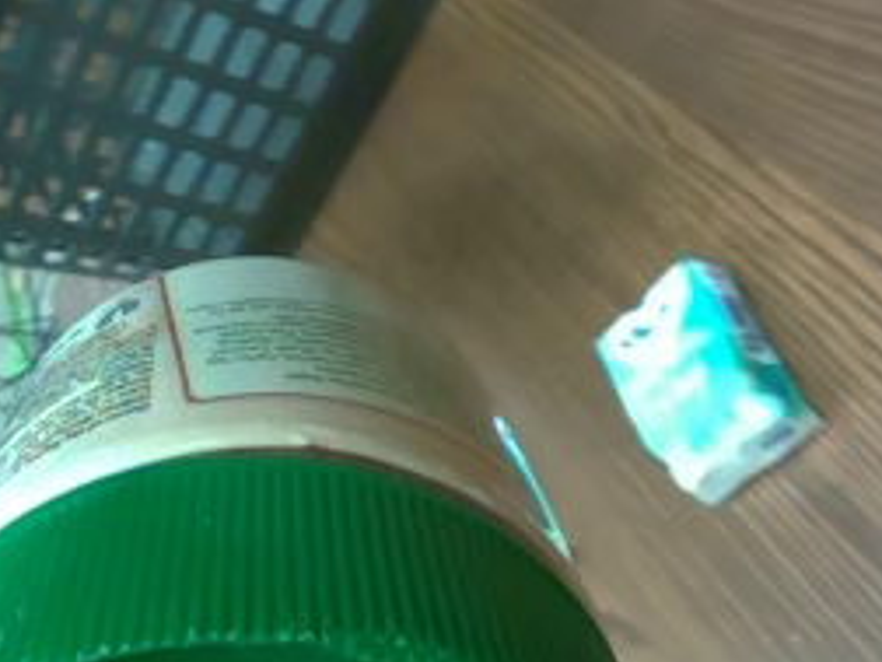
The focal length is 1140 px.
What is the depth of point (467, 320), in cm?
54.5
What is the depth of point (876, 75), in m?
0.40
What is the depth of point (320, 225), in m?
0.67
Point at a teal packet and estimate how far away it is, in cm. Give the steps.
Pixel: (726, 415)
Opposite edges: (647, 298), (759, 472)
Size in the image = sqrt((759 - 647)^2 + (472 - 298)^2) = 207 px
Real size ≈ 7.5 cm
Distance from the camera = focal length * real size / size in the image = 1140 * 7.5 / 207 = 41.3 cm
